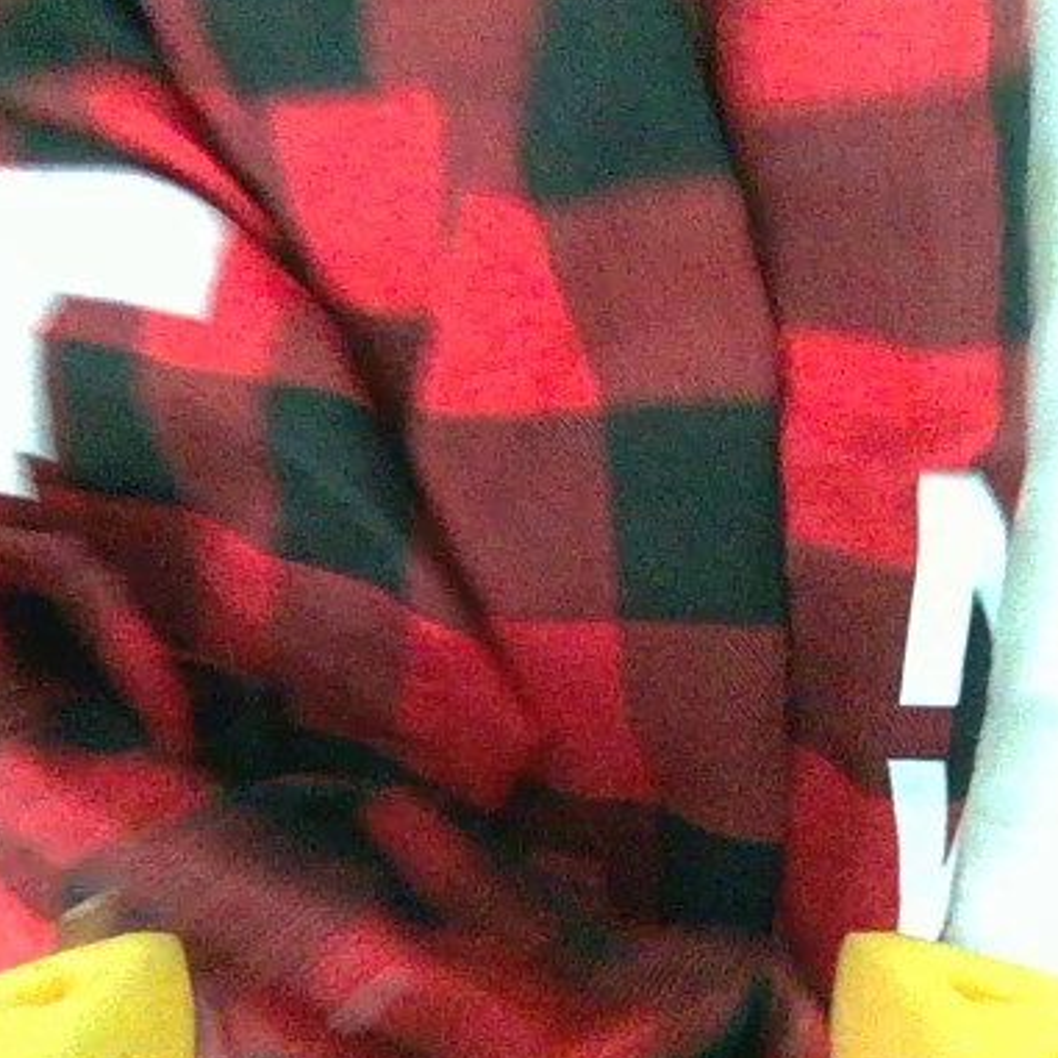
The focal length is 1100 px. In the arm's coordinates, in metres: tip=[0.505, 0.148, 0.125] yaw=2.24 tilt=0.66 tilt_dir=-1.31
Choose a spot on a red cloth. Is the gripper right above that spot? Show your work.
Red cloth: pixel (434, 634)
Spot straight below the gripper: (876, 689)
Error right in the image ~ -0.080 m
Error up in the image ~ 0.000 m
Image right, in the arm's axes = (cos(yaw), sin(yaw)) = (cos(2.24), sin(2.24)) = (-0.620, 0.784)
Image up, in the arm's axes = (-sin(yaw), cos(yaw)) = (-0.784, -0.620)
Move = error right * image right + error up * image up = -0.080 * (-0.620, 0.784) + 0.000 * (-0.784, -0.620) = (0.050, -0.063) m
Goal = tip + move = (0.505, 0.148) + (0.050, -0.063) = (0.555, 0.085) m
Distance to move = sqrt(0.050**2 + (-0.063)**2) = 0.080 m
Lined up (within 0.02 m)? 0.080 >= 0.02, so no
